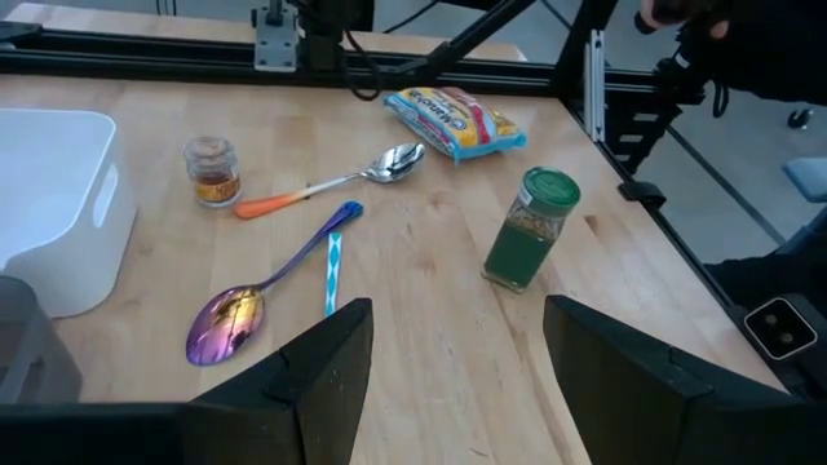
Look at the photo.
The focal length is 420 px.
To get the iridescent spoon at (228, 320) over to the orange-handled spoon at (392, 167), would it have to go right or left in the image?
Right
On screen, must the orange-handled spoon at (392, 167) move down or up to reach the iridescent spoon at (228, 320)?
Down
What horizontal direction, left or right, takes the iridescent spoon at (228, 320) to the small spice jar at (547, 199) in this picture?
Right
Does the small spice jar measure wider than 3 inches? True or false?
False
To reach where the small spice jar sits, must the orange-handled spoon at (392, 167) move closer to the camera or farther from the camera?
Closer
